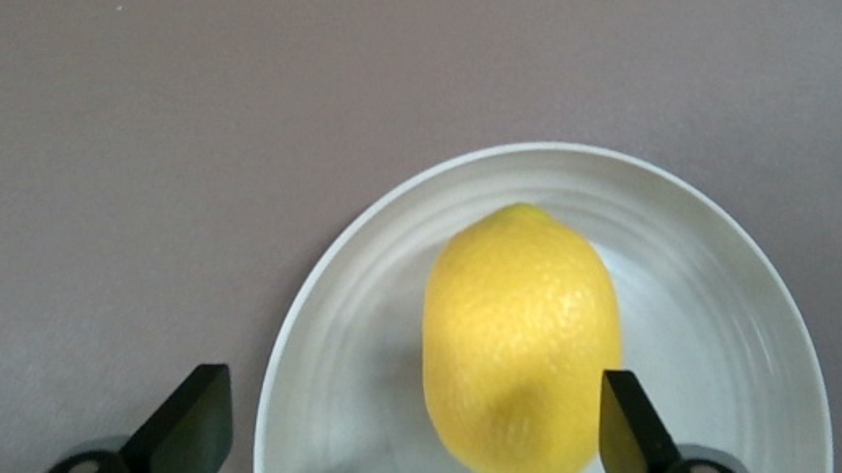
Question: Left or right of the gripper: the yellow lemon at pixel (519,340)?
Answer: Right.

Question: Sideways adjustment for the beige plate at pixel (743,303)?
Answer: Right by 11.8 centimetres.

Question: Which way in the onboard image, up or down, gets the tool pointing at the yellow lemon at pixel (519,340)?
Answer: Up.

Question: how far forward along the gripper's pointing direction is the beige plate at pixel (743,303) relative to the finger tips
Answer: 7.0 centimetres.

Question: What's the remaining forward stroke to the yellow lemon at pixel (519,340)?
Answer: 0.6 centimetres.

